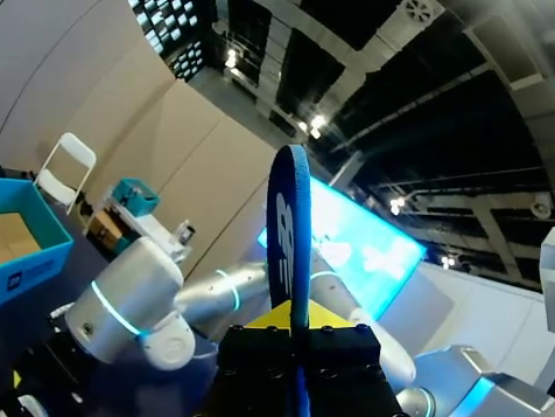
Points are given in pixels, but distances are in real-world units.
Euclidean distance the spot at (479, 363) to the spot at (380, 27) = 5.39 m
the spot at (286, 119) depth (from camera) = 7.95 m
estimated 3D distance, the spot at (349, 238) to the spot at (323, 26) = 5.21 m
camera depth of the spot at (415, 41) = 3.46 m
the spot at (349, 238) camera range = 1.56 m
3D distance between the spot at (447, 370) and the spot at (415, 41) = 5.32 m
